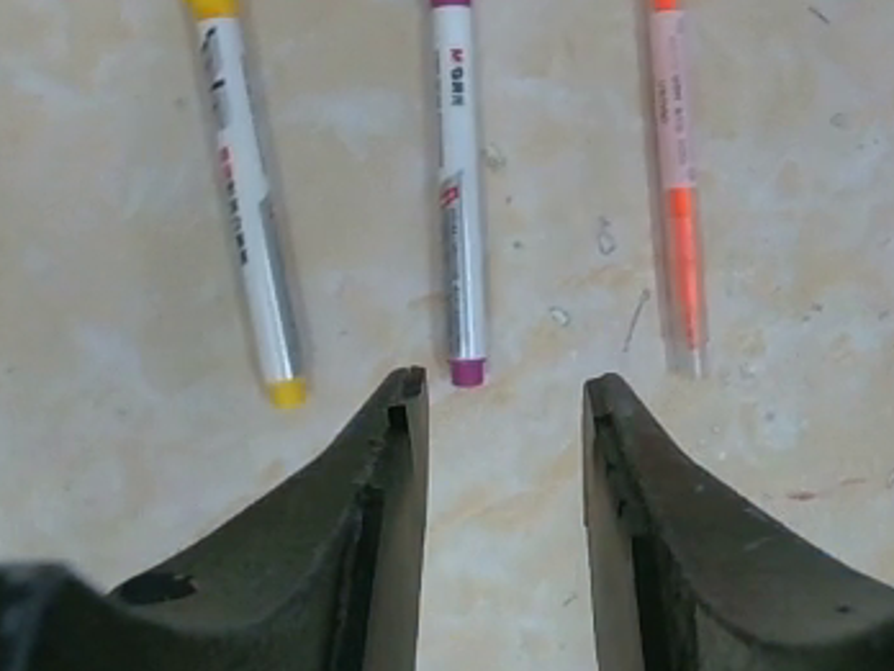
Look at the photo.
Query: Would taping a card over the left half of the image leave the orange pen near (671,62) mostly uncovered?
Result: Yes
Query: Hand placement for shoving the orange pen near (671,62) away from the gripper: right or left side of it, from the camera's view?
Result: Left
